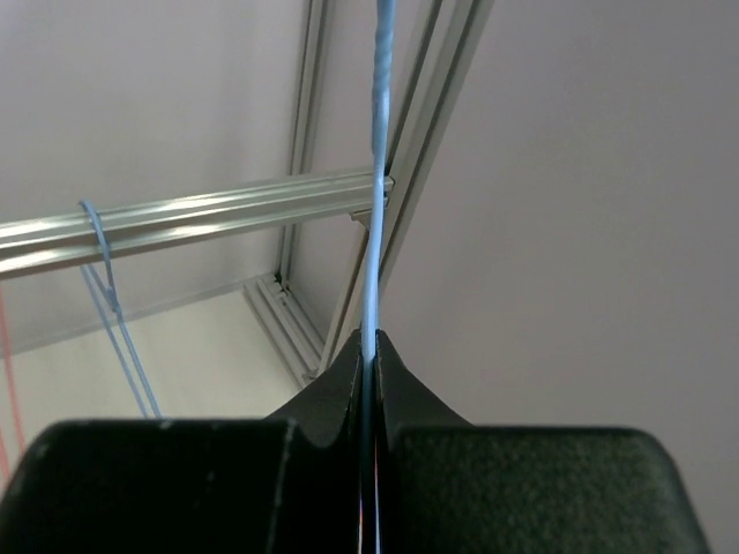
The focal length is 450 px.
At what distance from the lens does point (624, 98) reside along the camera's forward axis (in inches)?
12.14

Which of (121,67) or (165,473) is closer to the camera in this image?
(165,473)

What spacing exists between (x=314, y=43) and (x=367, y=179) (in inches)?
13.79

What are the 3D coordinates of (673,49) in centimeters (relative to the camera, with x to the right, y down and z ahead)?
(18.6, -14.4, 27.7)

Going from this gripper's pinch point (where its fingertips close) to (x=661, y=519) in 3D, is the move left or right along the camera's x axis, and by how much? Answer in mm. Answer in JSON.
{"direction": "right", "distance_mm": 21}

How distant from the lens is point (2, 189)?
571mm

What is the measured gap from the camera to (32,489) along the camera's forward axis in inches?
1.25

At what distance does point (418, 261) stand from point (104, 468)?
1.740ft

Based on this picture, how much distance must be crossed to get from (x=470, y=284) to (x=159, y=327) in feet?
2.00

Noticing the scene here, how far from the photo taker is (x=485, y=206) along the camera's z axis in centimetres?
44.2

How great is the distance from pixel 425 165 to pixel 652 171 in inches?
7.20

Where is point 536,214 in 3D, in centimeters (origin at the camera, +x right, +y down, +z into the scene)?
(14.2, -5.8, 39.5)

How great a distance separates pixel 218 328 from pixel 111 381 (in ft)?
0.65

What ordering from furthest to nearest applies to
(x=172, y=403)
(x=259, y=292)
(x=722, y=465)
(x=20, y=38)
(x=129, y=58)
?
(x=259, y=292)
(x=172, y=403)
(x=129, y=58)
(x=20, y=38)
(x=722, y=465)

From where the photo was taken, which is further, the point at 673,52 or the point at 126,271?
the point at 126,271

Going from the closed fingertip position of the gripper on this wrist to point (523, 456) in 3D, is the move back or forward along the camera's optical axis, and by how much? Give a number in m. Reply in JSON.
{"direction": "back", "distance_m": 0.116}

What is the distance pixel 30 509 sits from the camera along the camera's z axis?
1.22 inches

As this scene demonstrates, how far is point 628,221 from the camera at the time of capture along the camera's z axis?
330mm

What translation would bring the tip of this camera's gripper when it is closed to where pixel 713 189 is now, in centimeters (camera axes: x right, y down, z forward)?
(21.4, -7.3, 13.1)

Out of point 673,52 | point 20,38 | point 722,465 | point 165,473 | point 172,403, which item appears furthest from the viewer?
point 172,403

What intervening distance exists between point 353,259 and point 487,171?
180 mm

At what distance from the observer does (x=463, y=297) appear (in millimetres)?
507

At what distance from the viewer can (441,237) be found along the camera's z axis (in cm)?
51.0

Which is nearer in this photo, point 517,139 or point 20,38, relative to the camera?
point 517,139

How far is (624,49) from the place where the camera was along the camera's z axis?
29.9 cm

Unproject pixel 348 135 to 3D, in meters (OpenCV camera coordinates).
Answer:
(-0.040, -0.215, 0.672)

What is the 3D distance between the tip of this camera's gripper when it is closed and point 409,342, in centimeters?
47.8
